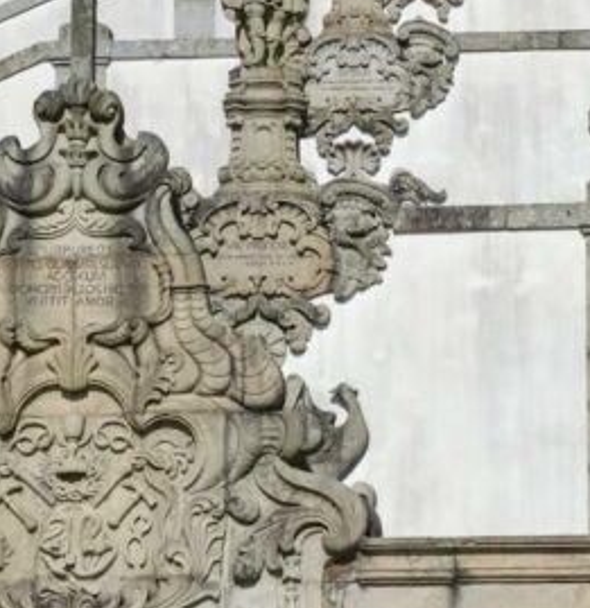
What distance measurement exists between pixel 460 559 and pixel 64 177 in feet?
8.32

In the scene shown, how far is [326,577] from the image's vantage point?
13662 millimetres

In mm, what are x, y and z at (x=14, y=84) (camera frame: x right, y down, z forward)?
(-2346, -1836, 25581)

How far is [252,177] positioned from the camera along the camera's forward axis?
62.4 ft

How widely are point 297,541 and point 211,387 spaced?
2.62ft

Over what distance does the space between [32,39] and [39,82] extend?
4917 millimetres

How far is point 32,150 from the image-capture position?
46.2 ft

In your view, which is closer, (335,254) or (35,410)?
(35,410)

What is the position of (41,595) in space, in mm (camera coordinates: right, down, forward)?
(-1138, 1311, 13769)

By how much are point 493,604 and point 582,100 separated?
10.3 m

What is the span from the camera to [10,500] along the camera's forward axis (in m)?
13.9

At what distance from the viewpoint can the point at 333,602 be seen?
13671mm

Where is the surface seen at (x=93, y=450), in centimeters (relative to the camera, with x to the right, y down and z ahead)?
(-91, 67, 1388)

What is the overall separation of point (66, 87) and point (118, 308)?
1.08m

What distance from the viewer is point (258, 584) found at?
13655 millimetres

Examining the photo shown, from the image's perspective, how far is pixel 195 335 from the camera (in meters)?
13.9

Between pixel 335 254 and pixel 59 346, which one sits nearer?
pixel 59 346

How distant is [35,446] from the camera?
13.9 m

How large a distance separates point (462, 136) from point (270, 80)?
140 inches

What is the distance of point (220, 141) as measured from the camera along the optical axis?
80.7ft
